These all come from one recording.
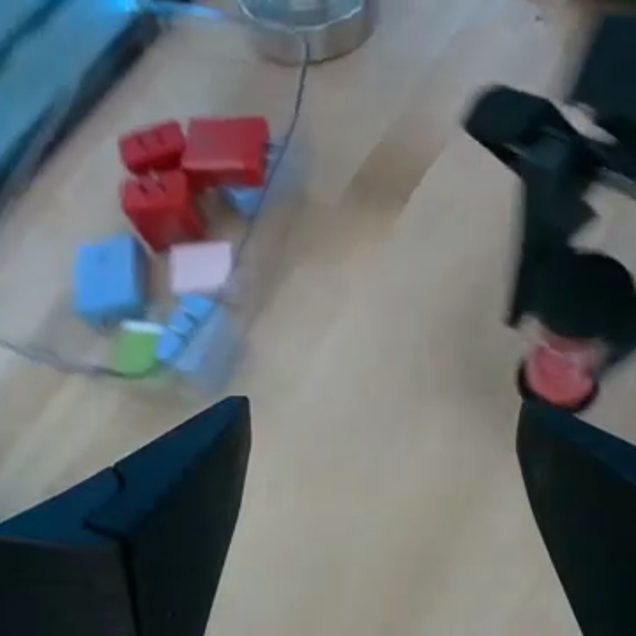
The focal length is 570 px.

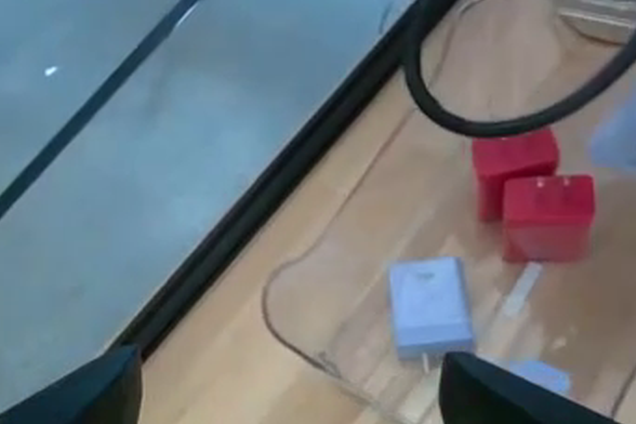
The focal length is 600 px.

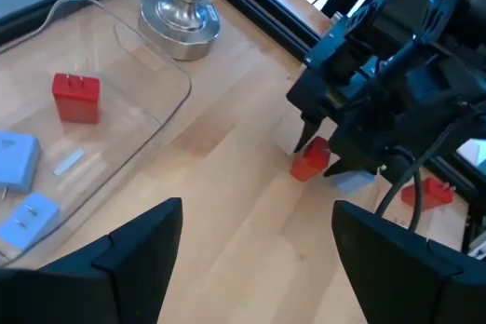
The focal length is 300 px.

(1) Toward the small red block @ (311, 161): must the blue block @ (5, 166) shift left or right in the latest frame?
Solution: right
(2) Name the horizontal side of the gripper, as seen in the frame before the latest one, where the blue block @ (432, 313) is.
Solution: right
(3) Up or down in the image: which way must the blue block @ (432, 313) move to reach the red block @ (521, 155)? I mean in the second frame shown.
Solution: up
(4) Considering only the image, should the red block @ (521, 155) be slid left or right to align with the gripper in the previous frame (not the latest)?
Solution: left
